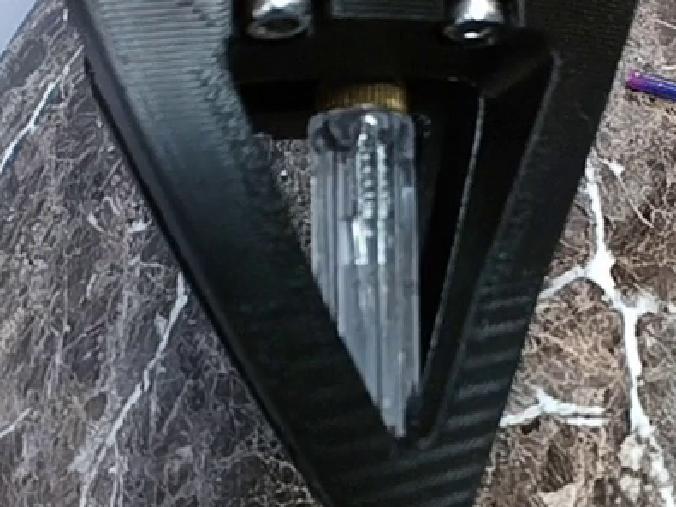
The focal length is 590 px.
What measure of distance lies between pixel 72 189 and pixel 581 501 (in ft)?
1.234

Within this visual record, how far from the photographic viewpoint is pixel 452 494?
6.7 centimetres

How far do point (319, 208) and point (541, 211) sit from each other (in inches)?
1.14

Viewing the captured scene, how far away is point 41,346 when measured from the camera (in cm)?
33.6

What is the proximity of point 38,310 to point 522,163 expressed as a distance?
0.364 m

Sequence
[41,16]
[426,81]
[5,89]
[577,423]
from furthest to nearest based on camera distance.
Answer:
1. [41,16]
2. [5,89]
3. [577,423]
4. [426,81]

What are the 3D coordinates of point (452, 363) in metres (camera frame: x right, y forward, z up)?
(0.013, 0.066, -0.013)

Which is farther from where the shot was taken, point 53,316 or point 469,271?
point 53,316

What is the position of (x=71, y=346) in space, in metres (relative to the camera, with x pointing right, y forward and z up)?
(-0.161, 0.327, -0.054)

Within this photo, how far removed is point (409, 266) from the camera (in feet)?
0.248

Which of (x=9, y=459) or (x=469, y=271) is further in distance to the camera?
(x=9, y=459)

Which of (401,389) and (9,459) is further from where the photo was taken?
(9,459)

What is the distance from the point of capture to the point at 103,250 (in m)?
0.356

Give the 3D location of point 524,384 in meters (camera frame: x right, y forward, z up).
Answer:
(0.079, 0.236, -0.055)

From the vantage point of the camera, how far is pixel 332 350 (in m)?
0.062

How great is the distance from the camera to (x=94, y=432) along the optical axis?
293 millimetres

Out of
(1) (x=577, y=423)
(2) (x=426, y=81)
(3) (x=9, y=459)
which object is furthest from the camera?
(3) (x=9, y=459)

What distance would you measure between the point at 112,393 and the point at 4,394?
9.5 cm

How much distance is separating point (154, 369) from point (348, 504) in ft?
0.845

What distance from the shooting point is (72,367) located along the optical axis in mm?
319

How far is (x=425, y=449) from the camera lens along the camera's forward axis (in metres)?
0.066

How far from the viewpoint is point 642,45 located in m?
0.301
